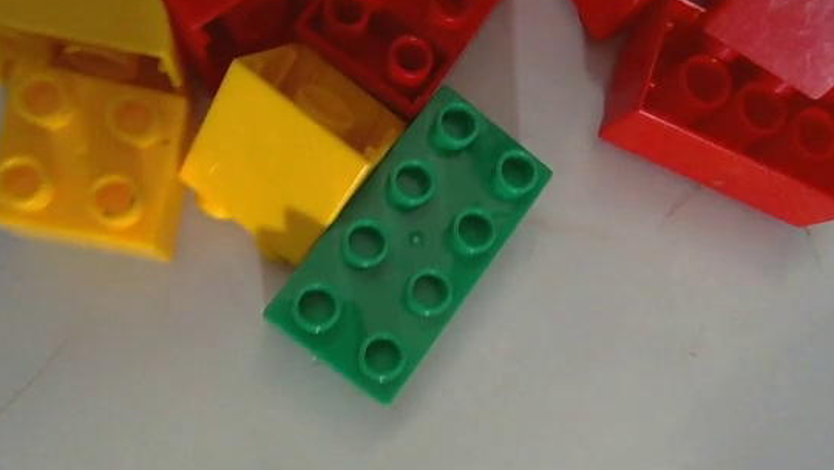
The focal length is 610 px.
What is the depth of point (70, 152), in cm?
11.3
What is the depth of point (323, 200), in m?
0.119
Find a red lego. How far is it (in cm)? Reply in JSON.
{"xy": [692, 105], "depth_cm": 14.1}
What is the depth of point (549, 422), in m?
0.150
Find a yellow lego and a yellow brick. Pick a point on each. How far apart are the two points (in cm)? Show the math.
Yellow lego: at (291, 136), depth ≈ 11.4 cm
Yellow brick: at (88, 152), depth ≈ 11.4 cm
Difference in the image plane ≈ 3.9 cm
Depth difference = 11.4 − 11.4 = 0.0 cm
Total distance = √(difference in the image plane² + depth difference²) = √(3.9² + 0.0²) = 3.9 cm
